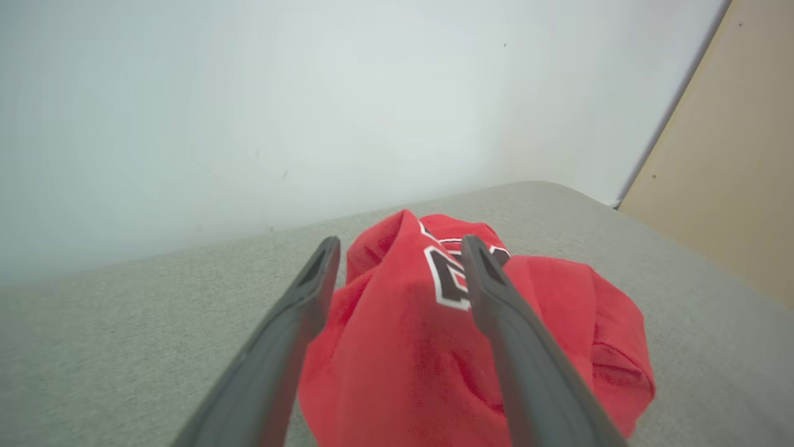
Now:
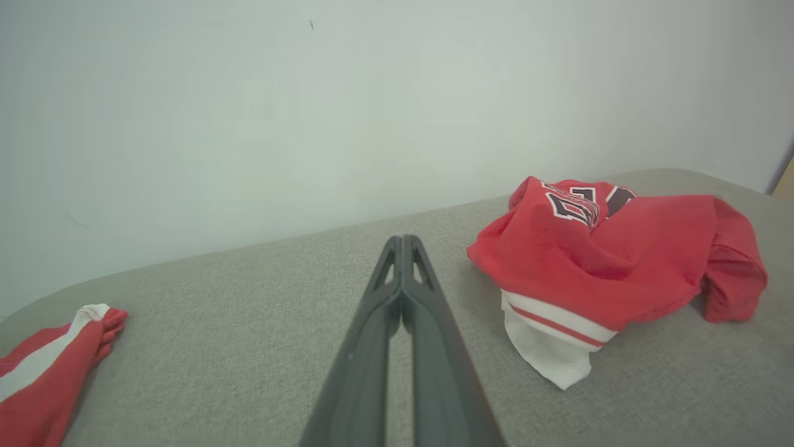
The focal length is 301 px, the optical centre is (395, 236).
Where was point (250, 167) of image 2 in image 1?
out of view
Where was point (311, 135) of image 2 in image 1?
[66, 108]
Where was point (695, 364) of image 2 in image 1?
out of view
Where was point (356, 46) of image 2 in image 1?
out of view
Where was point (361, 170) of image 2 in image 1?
[164, 168]
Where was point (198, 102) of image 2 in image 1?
out of view
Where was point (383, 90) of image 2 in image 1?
[195, 54]
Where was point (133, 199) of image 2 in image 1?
out of view
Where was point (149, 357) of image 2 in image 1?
out of view
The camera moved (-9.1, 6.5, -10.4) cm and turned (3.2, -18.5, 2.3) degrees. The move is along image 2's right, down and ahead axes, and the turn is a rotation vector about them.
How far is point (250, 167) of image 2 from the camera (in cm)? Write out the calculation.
In image 1: out of view, so can't triangulate
Estimated depth ≈ 47.2 cm
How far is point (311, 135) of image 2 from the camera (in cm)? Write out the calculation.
In image 1: (66, 108)
Lens distortion: too large to triangulate
Estimated depth ≈ 47.6 cm
